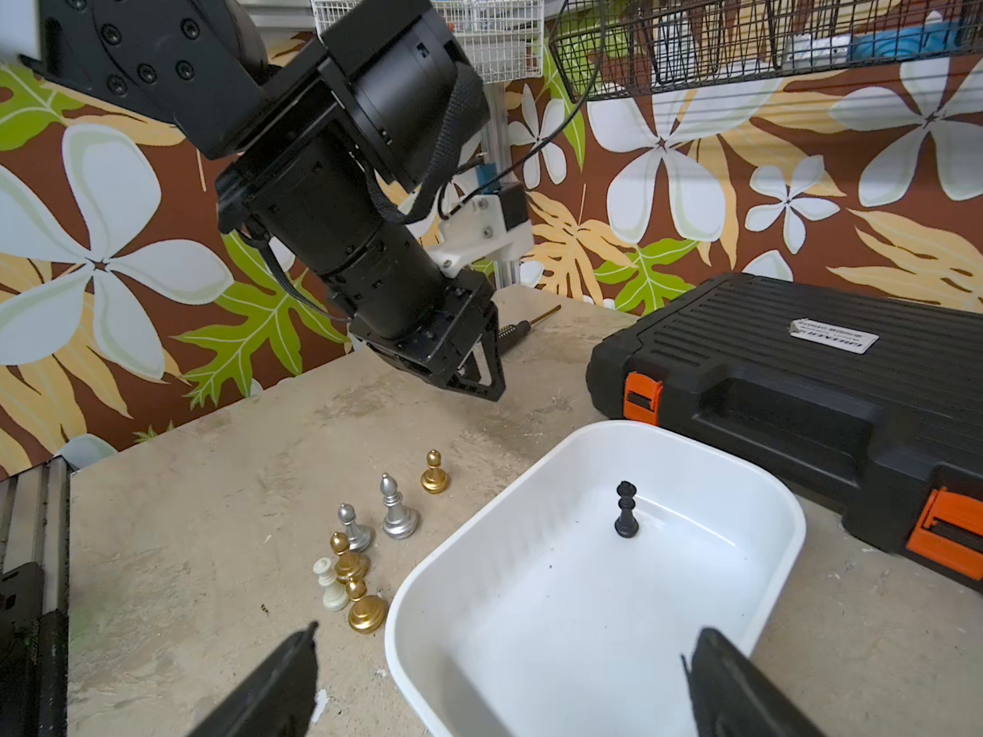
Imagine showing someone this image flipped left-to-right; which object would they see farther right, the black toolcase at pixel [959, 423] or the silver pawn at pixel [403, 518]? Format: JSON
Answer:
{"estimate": "the silver pawn"}
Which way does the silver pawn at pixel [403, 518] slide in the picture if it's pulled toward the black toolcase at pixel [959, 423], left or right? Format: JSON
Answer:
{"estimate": "right"}
